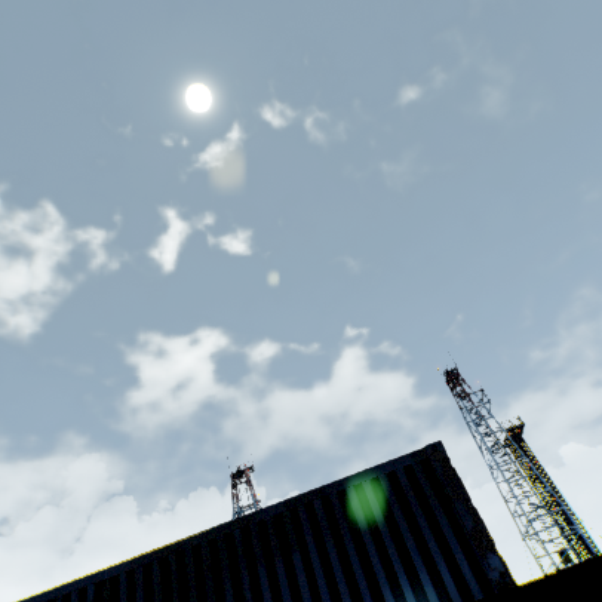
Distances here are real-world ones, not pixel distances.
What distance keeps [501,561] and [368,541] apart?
1.91 metres

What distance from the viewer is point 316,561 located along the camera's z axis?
713cm

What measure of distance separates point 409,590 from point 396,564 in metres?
0.39

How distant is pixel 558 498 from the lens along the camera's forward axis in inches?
1834

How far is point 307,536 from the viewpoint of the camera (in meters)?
7.43

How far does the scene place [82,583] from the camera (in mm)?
7774

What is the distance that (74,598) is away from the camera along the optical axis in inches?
301

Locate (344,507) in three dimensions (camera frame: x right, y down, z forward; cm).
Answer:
(74, 365, 761)

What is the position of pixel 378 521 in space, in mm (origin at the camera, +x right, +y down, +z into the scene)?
(1257, 3726, 7316)

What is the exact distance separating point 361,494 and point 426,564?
56.3 inches

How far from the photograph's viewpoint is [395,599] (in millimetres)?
6510

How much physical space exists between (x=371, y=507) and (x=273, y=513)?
5.47 feet

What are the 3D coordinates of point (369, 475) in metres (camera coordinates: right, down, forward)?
(1.19, 3.19, 7.85)

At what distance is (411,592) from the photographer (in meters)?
6.53

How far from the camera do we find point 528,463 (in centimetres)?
5006

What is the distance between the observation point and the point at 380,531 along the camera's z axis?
23.7ft
